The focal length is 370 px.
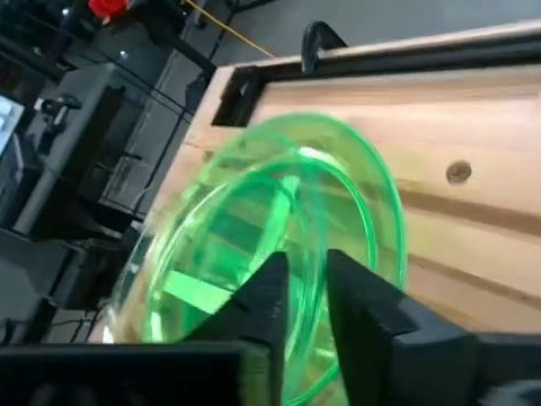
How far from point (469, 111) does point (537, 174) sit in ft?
0.790

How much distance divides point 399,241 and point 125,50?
359.4 cm

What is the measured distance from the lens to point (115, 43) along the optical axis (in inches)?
123.60

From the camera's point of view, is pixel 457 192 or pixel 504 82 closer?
pixel 457 192

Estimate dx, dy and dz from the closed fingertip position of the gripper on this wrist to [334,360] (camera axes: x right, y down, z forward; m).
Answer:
(0.013, 0.042, 0.030)

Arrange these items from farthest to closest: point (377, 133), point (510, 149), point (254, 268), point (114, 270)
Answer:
1. point (114, 270)
2. point (377, 133)
3. point (510, 149)
4. point (254, 268)

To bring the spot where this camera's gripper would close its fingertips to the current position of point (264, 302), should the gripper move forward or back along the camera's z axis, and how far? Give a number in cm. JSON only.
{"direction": "back", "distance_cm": 3.8}

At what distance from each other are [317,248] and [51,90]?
118.2 centimetres

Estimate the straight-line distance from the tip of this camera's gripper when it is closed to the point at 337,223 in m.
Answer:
0.054

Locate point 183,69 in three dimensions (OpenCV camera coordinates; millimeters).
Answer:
(-776, -1186, 3252)

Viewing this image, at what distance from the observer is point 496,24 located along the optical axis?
1.355 meters

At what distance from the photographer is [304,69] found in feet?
1.574

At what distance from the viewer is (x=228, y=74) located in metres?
0.670

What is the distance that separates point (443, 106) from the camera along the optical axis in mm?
348

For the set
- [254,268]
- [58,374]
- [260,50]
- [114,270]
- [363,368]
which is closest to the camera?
[58,374]

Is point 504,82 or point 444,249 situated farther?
point 504,82

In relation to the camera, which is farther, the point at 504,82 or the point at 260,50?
the point at 260,50

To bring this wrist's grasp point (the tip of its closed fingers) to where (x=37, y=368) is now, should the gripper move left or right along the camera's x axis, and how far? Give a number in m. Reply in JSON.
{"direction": "left", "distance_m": 0.034}

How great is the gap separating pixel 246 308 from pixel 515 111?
0.324 meters

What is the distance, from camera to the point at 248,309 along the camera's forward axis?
69 millimetres

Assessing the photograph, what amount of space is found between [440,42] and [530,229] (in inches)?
12.12

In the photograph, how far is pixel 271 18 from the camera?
2655 mm

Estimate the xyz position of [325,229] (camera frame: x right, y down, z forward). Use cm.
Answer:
(2.4, 1.2, 16.3)

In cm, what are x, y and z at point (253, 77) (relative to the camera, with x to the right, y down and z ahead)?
(-2.8, -20.0, 58.3)

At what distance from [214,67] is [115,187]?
4.548 ft

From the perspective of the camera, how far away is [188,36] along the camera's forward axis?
3462mm

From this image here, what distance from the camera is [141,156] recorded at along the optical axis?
3.230 m
